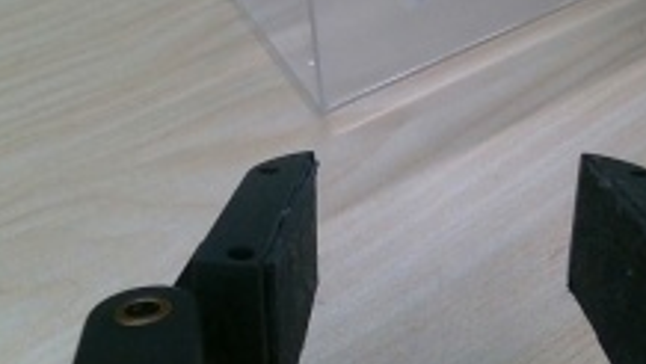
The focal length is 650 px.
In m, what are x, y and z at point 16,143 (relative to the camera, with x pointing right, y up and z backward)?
(-0.083, 0.010, -0.190)

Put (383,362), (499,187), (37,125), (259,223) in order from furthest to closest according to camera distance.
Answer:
(37,125)
(499,187)
(383,362)
(259,223)

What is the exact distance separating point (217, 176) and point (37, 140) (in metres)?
0.053

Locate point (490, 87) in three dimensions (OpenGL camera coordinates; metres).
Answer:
(0.051, 0.028, -0.190)

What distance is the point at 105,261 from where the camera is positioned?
0.165 meters

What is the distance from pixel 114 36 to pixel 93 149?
0.045 metres

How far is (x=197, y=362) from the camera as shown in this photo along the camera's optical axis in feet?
0.216

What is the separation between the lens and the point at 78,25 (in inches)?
8.55

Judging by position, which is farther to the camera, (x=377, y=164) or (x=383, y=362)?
(x=377, y=164)

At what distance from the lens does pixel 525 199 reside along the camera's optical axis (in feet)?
0.544

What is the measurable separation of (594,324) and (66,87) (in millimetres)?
164

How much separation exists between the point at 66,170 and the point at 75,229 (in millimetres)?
20

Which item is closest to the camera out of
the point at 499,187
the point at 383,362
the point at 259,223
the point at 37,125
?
the point at 259,223

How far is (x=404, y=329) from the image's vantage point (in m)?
0.148

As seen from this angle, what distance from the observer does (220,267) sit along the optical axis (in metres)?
0.077

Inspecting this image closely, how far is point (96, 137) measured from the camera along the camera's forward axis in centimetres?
18.9

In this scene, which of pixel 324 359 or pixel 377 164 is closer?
pixel 324 359

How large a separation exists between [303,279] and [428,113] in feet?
0.323

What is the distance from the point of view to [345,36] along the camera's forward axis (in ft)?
0.542

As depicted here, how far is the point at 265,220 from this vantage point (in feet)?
0.288

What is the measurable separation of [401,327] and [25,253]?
95 mm

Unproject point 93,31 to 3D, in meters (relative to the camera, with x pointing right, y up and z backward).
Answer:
(-0.071, 0.047, -0.215)

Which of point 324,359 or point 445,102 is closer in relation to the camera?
point 324,359
